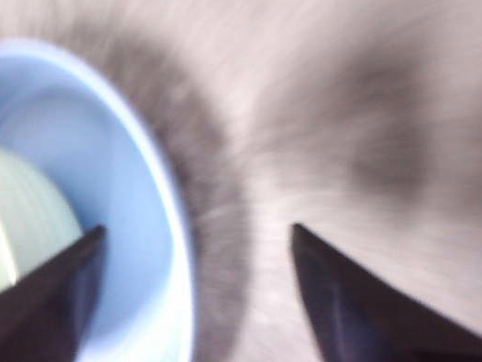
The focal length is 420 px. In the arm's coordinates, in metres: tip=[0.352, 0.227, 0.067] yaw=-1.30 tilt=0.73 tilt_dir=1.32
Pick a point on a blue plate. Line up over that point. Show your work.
Blue plate: at (29, 99)
Where the gripper would land: (267, 215)
Offset right in the picture ~ -0.133 m
Offset up in the picture ~ 0.046 m
Picture right, in the arm's axes = (cos(yaw), sin(yaw)) = (cos(-1.30), sin(-1.30)) = (0.267, -0.964)
Picture up, in the arm's axes = (-sin(yaw), cos(yaw)) = (0.964, 0.267)
Move = offset right * picture right + offset up * picture up = -0.133 * (0.267, -0.964) + 0.046 * (0.964, 0.267) = (0.009, 0.140) m
Target = tip + move = (0.352, 0.227) + (0.009, 0.140) = (0.361, 0.367) m
Length of the move = sqrt(0.009**2 + 0.140**2) = 0.140 m
Already lined up (within 0.02 m)? 0.140 >= 0.02, so no
